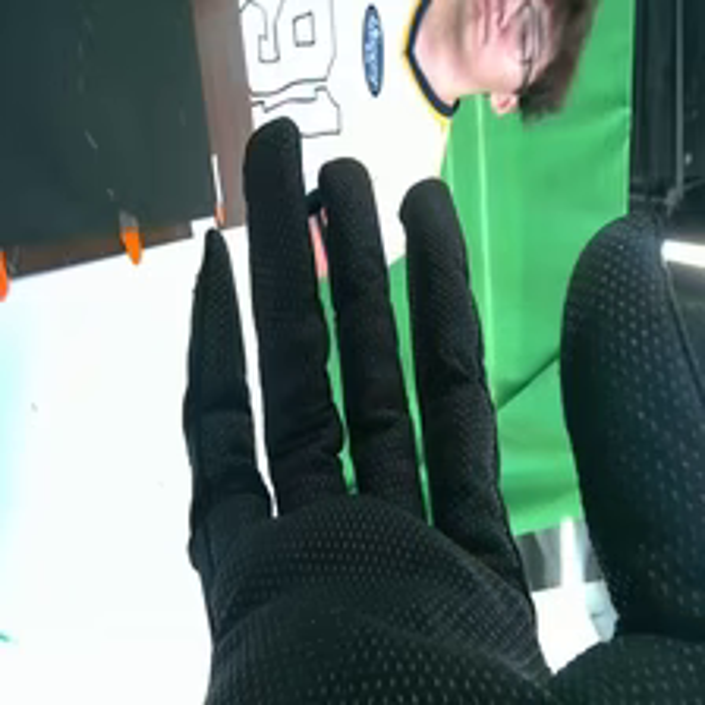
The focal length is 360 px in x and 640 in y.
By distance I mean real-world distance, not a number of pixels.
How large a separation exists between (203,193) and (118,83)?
0.316 feet

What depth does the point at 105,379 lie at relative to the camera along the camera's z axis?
0.629 ft

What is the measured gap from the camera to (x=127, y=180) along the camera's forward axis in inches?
8.63

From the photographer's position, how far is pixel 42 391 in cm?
15.8

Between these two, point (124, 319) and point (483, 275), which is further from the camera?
point (483, 275)

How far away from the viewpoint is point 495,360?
150.2 cm

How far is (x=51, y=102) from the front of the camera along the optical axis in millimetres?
172

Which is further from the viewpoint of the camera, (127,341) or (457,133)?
(457,133)

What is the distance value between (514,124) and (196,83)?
1326 millimetres

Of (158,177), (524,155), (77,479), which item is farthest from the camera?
(524,155)

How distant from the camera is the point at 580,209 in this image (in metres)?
1.381

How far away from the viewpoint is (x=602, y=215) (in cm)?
137.8

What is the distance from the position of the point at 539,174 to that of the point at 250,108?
1.265 m

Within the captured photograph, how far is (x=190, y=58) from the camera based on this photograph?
0.308 meters

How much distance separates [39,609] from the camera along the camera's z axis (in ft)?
0.493

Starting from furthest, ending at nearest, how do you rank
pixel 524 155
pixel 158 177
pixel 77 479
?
pixel 524 155 > pixel 158 177 > pixel 77 479

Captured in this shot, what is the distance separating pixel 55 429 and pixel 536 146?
1528 mm

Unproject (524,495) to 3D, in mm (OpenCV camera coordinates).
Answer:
(746, 364, 1570)

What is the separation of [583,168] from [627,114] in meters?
0.178

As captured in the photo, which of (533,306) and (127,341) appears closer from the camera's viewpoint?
(127,341)

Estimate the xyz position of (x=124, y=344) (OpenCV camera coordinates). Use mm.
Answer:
(-136, -2, 207)

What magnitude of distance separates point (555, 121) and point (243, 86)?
1.302 m

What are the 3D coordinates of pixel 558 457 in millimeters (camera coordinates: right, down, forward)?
(880, 264, 1534)
